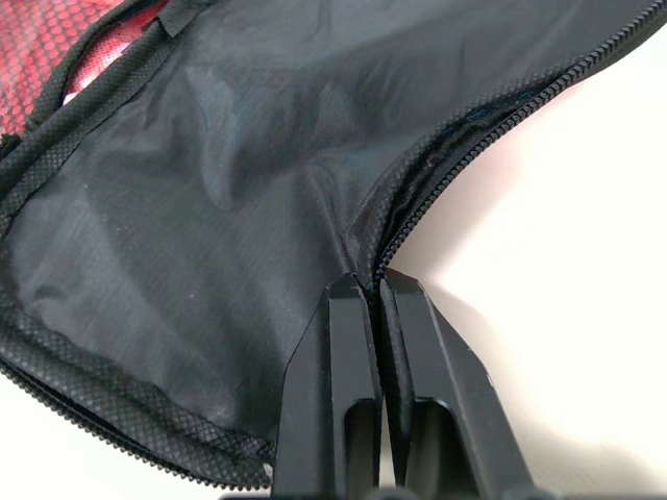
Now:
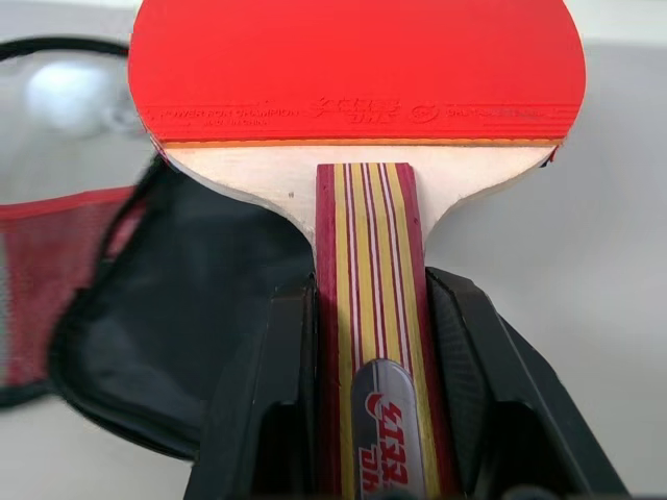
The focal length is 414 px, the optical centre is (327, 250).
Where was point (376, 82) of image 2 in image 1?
out of view
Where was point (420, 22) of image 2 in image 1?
out of view
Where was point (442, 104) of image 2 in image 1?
out of view
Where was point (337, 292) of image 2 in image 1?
moved
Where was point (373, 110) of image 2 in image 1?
out of view
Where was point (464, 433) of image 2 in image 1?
on the gripper
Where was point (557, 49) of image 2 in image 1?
out of view
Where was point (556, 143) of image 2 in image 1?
out of view
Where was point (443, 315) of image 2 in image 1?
on the gripper
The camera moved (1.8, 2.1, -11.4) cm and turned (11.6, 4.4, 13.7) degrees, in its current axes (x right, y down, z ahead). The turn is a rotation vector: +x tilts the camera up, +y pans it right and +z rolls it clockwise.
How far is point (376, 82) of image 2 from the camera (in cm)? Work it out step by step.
Same point in image 1: out of view, so can't triangulate
Estimated depth ≈ 12.3 cm
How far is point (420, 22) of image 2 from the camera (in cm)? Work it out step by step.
Same point in image 1: out of view, so can't triangulate
Estimated depth ≈ 12.9 cm
